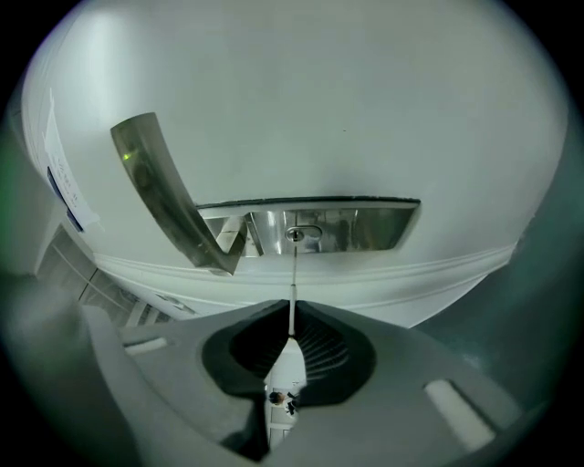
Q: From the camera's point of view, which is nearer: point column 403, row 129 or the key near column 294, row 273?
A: Point column 403, row 129 sits closer.
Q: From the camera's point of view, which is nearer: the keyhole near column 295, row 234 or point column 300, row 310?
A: Point column 300, row 310 sits closer.
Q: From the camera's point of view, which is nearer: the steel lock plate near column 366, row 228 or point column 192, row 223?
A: Point column 192, row 223 sits closer.
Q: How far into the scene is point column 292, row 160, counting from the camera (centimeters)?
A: It's 10.0 cm away.
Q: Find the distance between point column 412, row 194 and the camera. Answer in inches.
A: Maybe 4.3 in.
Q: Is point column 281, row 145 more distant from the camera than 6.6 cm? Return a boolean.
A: true
